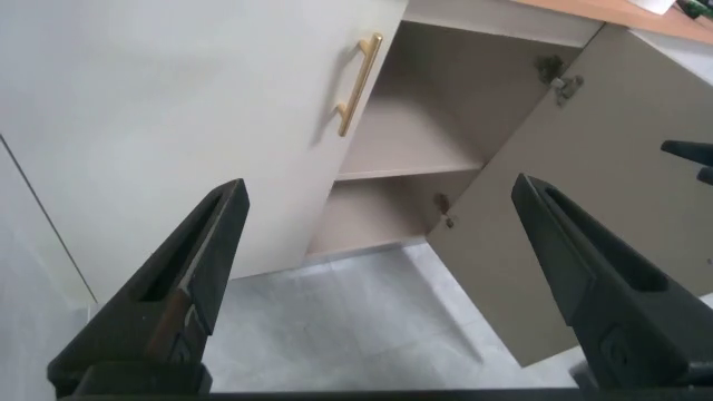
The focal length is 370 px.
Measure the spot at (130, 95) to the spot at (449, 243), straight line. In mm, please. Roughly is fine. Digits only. 788
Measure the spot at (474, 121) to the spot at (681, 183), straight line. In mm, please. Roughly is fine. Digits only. 396
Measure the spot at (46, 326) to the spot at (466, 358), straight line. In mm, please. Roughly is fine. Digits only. 900
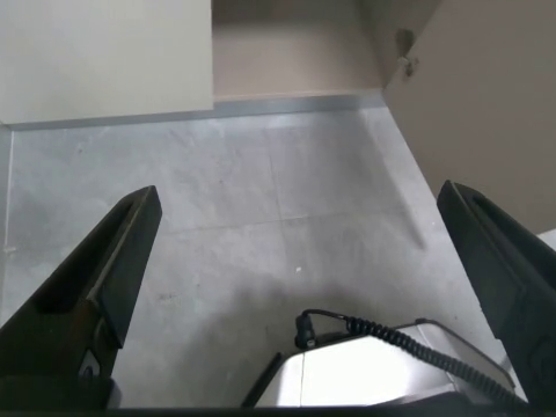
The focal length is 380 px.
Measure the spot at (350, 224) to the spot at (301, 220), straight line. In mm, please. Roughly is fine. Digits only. 112
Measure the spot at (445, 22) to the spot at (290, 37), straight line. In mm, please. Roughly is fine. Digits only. 338
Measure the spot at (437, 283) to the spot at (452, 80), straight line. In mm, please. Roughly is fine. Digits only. 435
